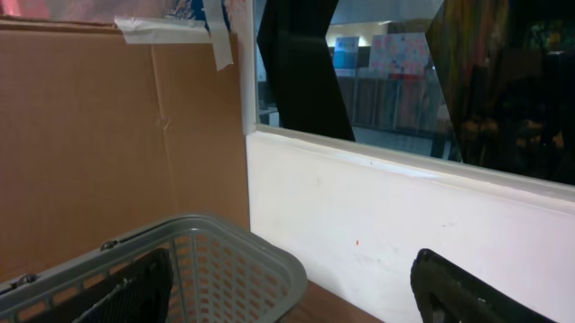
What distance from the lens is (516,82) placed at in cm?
42.6

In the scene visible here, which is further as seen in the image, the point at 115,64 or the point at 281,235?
the point at 281,235

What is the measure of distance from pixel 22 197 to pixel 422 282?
1.934 ft

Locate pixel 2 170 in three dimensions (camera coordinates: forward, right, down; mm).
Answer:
(437, -425, 14)

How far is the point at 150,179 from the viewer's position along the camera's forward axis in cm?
61.2

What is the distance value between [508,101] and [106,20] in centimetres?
66.5

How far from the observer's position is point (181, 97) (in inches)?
24.79

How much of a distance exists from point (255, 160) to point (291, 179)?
4.92 inches

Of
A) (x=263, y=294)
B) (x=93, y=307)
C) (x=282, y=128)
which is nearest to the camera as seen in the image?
(x=93, y=307)

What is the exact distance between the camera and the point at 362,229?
62.9 centimetres

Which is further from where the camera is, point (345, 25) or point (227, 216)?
point (227, 216)

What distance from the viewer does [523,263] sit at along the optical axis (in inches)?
17.73

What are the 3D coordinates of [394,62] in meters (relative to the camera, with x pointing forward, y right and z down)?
(0.535, 0.196, -0.181)

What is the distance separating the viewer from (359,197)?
616 millimetres

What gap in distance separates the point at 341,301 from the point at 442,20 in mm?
624

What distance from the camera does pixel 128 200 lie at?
1.927 ft

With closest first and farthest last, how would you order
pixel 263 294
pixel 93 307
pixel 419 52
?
pixel 93 307, pixel 263 294, pixel 419 52

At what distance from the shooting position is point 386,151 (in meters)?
0.578

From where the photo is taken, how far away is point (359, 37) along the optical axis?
0.567 m

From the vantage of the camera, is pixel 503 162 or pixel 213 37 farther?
pixel 213 37

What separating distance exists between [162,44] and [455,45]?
528 mm

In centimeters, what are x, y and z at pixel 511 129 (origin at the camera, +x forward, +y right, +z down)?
(44.3, 34.4, -4.9)

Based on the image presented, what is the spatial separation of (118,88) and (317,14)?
420mm
